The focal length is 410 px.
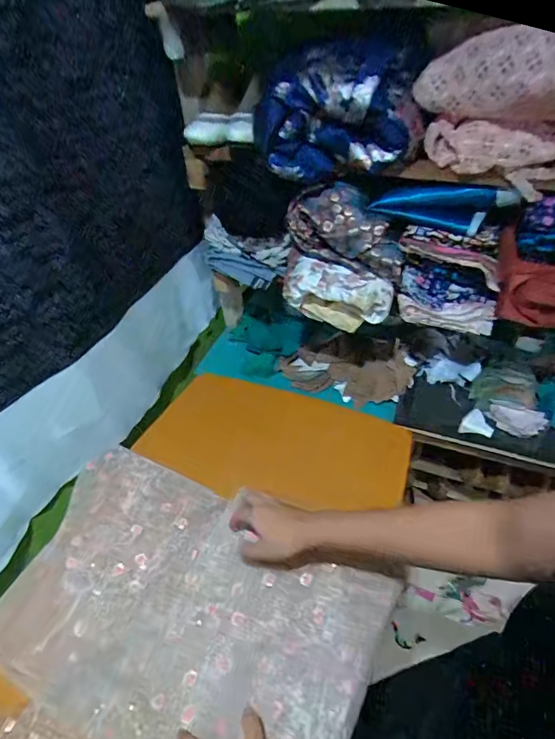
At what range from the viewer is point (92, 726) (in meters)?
0.468

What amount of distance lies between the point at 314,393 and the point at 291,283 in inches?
11.78

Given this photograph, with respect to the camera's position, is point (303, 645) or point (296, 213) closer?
point (303, 645)

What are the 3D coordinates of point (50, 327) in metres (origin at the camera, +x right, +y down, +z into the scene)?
(-0.383, -0.070, 0.692)

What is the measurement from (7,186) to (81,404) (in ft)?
1.508

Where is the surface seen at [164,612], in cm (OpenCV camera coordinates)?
(-15.1, 32.6, 54.9)

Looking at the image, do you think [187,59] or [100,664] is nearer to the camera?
[100,664]

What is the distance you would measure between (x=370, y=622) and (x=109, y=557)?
37.2 cm

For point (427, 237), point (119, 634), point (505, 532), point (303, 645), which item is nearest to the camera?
point (505, 532)

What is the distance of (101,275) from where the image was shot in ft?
2.579

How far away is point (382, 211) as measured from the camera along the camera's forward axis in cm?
75.3

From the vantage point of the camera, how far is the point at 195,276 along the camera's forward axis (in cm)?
109.4

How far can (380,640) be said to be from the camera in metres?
0.475

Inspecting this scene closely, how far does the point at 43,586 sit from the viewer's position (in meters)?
0.563

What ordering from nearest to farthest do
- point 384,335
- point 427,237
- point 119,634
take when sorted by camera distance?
1. point 119,634
2. point 427,237
3. point 384,335

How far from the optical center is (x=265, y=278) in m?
0.915

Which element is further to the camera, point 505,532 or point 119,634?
point 119,634

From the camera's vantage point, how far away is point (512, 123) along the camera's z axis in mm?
600

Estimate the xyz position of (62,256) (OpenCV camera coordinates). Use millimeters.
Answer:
(-358, -188, 683)

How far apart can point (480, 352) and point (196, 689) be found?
0.954 meters

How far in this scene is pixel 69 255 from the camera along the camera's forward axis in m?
0.695

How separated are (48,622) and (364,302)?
692 millimetres

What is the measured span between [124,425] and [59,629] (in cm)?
47.1
